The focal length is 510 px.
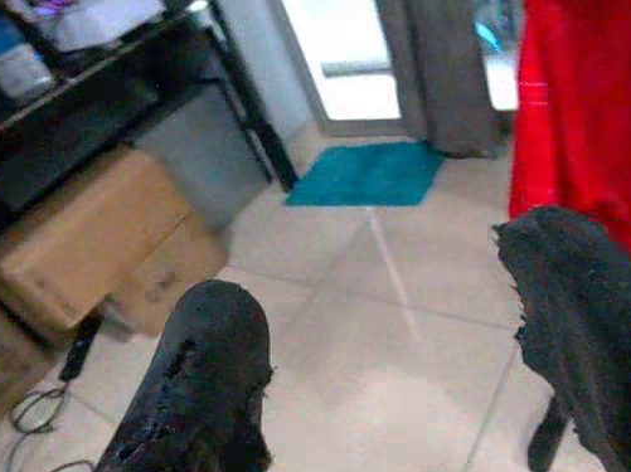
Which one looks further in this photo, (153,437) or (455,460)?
(455,460)

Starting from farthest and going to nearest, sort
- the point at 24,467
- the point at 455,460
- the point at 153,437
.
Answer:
the point at 24,467 > the point at 455,460 > the point at 153,437

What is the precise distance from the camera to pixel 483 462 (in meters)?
0.850

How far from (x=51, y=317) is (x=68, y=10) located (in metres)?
0.685

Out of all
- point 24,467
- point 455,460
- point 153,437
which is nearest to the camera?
point 153,437

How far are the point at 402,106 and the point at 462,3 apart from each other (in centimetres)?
32.5

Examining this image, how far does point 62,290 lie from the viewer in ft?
3.890

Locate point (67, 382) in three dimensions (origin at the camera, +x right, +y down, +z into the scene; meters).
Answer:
(-0.656, 0.388, 1.383)

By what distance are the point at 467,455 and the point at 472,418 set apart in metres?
0.068

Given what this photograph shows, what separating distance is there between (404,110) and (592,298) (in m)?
1.374

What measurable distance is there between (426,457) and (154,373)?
3.014ft

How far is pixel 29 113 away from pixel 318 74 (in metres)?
0.944

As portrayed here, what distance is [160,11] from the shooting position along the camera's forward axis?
123.4 cm

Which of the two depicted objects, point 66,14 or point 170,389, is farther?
point 66,14

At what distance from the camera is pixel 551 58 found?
0.515 metres

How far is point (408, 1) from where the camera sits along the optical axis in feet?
3.835

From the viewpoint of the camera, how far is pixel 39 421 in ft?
4.314

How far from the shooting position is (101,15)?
112.4 centimetres

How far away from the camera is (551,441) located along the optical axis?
2.680ft

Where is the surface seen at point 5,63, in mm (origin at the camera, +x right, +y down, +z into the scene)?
(-657, -367, 1117)

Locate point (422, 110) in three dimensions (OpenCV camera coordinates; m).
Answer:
(0.293, -0.342, 1.359)

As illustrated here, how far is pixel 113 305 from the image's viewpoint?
4.270ft
